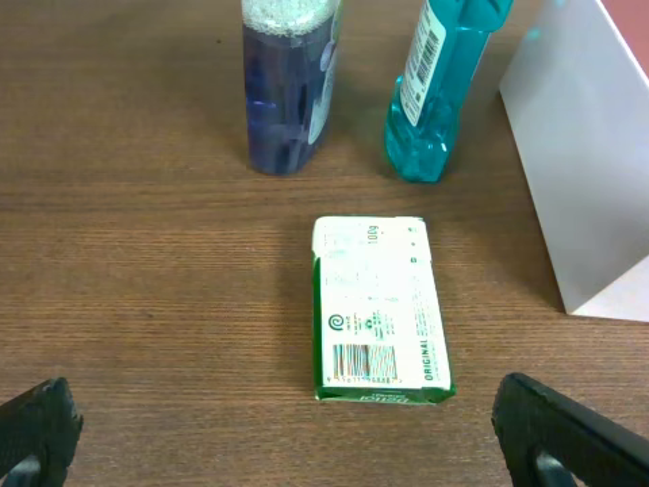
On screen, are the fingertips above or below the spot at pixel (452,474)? above
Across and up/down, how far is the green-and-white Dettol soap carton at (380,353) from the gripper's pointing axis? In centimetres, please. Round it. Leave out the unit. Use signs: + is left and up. [-4, -5]
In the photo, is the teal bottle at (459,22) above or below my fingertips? above
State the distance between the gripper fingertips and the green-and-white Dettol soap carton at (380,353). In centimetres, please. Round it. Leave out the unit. 9
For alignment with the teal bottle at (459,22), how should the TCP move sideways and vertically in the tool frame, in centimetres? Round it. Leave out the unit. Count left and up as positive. [-8, 8]
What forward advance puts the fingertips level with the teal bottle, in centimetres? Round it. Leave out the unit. 15
